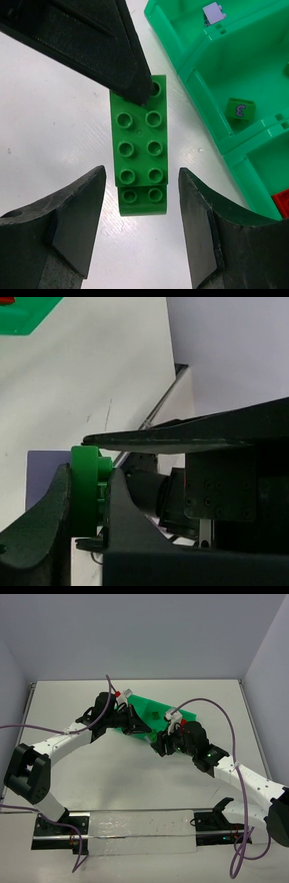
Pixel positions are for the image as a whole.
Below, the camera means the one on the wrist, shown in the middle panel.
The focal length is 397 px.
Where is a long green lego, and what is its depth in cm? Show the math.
Position in the image: (88, 492)
Edges: (71, 491), (105, 491)
Apparent size = 105 - 71 = 34 px
Actual size ~ 1.0 cm
Distance = focal length * actual size / apparent size = 397 * 1.0 / 34 = 11.7 cm
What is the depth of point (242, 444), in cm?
19.3
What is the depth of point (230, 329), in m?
0.656
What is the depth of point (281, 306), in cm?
59.6
